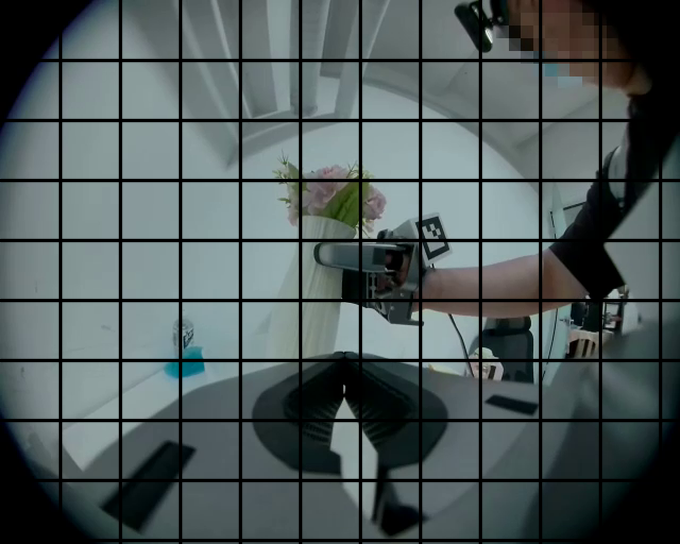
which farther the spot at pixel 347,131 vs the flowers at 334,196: the spot at pixel 347,131
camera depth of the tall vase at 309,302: 0.18 m
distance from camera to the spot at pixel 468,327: 0.72 m
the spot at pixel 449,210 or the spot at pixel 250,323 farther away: the spot at pixel 449,210
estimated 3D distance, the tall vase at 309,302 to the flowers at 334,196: 0.12 m
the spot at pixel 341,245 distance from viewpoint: 0.17 m
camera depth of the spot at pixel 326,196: 0.17 m
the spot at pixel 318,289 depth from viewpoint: 0.18 m
